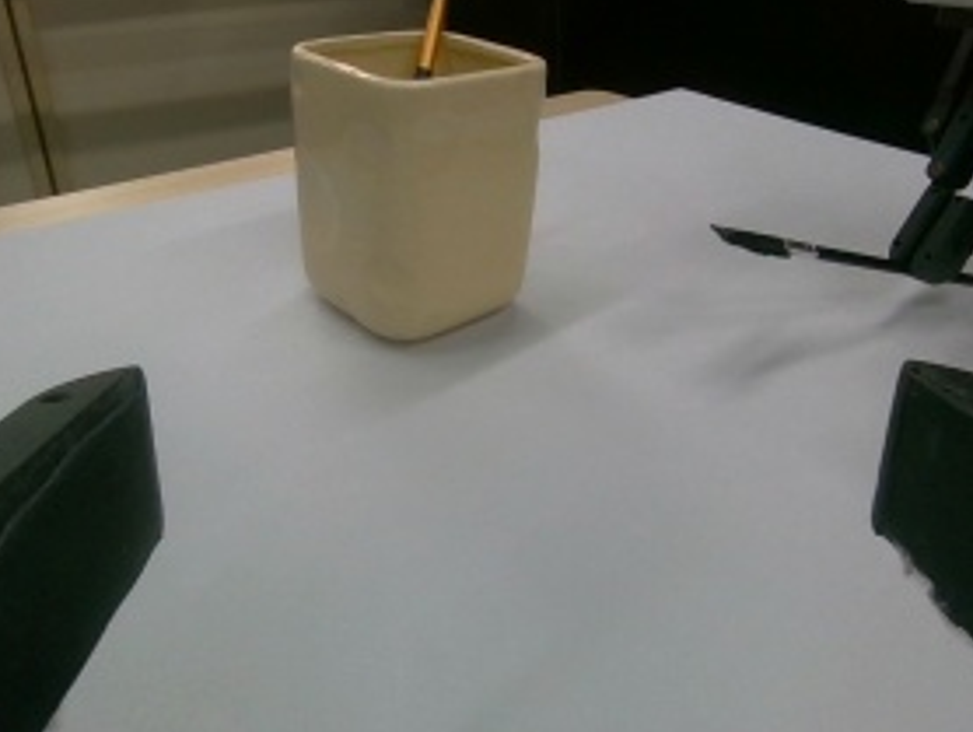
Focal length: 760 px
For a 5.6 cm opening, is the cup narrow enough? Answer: No
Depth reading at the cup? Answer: 26.7 cm
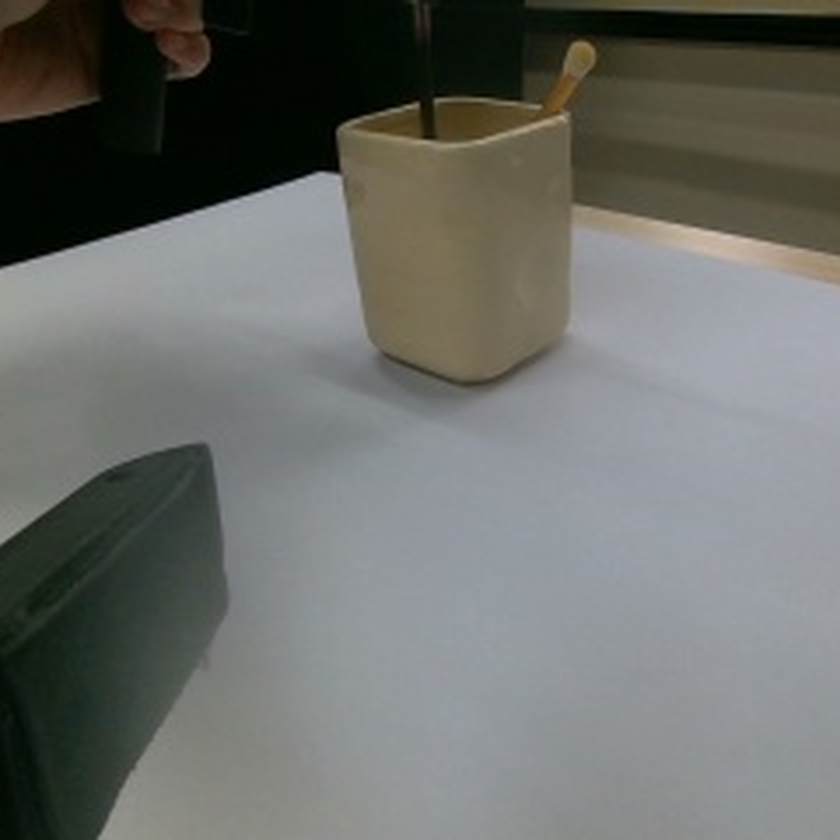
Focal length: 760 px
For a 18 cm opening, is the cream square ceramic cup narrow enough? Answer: Yes
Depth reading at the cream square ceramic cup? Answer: 29.9 cm
